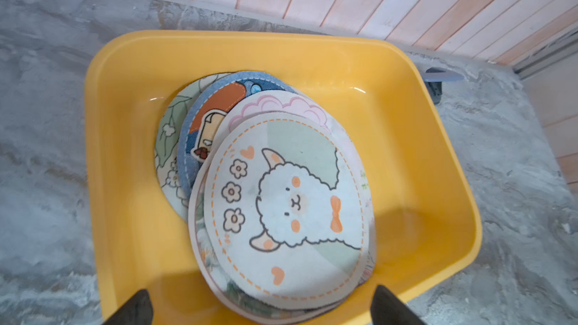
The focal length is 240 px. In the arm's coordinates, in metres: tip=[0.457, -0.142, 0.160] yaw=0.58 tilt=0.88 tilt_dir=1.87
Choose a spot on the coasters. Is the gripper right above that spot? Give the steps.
Coasters: pixel (284, 208)
Spot straight below the gripper: (218, 275)
Offset right in the image ≈ 0.061 m
Offset up in the image ≈ 0.055 m
Image right, in the arm's axes = (cos(yaw), sin(yaw)) = (cos(0.58), sin(0.58)) = (0.836, 0.548)
Image up, in the arm's axes = (-sin(yaw), cos(yaw)) = (-0.548, 0.836)
Move = offset right × image right + offset up × image up = 0.061 × (0.836, 0.548) + 0.055 × (-0.548, 0.836) = (0.021, 0.079) m
New position = tip + move = (0.457, -0.142) + (0.021, 0.079) = (0.478, -0.063) m
Distance to move = √(0.021² + 0.079²) = 0.082 m
Lined up (within 0.02 m)? 0.082 ≥ 0.02, so no
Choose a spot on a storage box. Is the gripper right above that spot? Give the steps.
Storage box: pixel (408, 149)
Spot straight below the gripper: (218, 275)
Offset right in the image ≈ 0.229 m
Offset up in the image ≈ 0.131 m
Image right, in the arm's axes = (cos(yaw), sin(yaw)) = (cos(0.58), sin(0.58)) = (0.836, 0.548)
Image up, in the arm's axes = (-sin(yaw), cos(yaw)) = (-0.548, 0.836)
Move = offset right × image right + offset up × image up = 0.229 × (0.836, 0.548) + 0.131 × (-0.548, 0.836) = (0.120, 0.235) m
New position = tip + move = (0.457, -0.142) + (0.120, 0.235) = (0.577, 0.093) m
Distance to move = √(0.120² + 0.235²) = 0.264 m
Lined up (within 0.02 m)? 0.264 ≥ 0.02, so no
